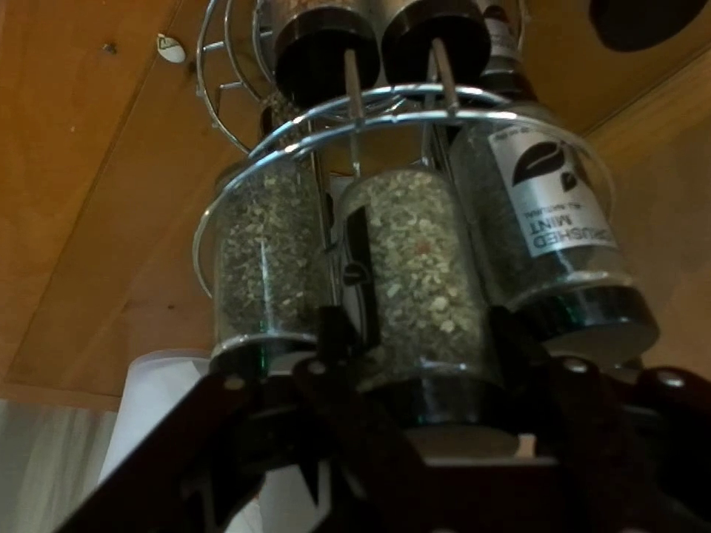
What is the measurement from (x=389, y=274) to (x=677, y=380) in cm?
7.0

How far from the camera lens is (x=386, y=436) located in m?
0.094

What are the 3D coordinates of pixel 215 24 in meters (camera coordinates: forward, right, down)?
(0.308, -0.081, -0.139)

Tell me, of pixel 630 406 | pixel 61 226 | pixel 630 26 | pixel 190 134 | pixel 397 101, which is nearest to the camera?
pixel 630 406

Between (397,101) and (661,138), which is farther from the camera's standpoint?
(661,138)

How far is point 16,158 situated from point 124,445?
378mm

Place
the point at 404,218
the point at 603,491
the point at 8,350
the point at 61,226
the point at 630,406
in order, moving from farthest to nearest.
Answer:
1. the point at 8,350
2. the point at 61,226
3. the point at 404,218
4. the point at 630,406
5. the point at 603,491

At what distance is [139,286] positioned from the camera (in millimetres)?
532

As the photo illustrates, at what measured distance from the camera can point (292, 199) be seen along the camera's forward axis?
0.198m

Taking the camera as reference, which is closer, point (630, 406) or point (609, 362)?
point (630, 406)

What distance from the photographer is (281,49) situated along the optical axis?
0.216 meters

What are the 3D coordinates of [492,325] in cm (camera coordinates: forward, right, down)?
(15.9, 3.9, 1.7)

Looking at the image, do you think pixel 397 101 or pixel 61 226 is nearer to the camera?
pixel 397 101

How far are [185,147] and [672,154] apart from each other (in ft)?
1.087

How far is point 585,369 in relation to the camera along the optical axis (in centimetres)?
12.7

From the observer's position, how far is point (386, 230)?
0.520 ft

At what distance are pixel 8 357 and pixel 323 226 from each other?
62.0 centimetres

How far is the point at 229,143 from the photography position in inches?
15.16

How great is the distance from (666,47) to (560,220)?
27.6 centimetres

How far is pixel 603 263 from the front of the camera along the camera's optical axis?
163 mm

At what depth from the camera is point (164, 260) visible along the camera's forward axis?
0.499 metres

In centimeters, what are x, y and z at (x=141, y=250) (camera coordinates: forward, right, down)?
(48.1, -19.5, -1.4)

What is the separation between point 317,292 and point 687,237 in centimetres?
28.6
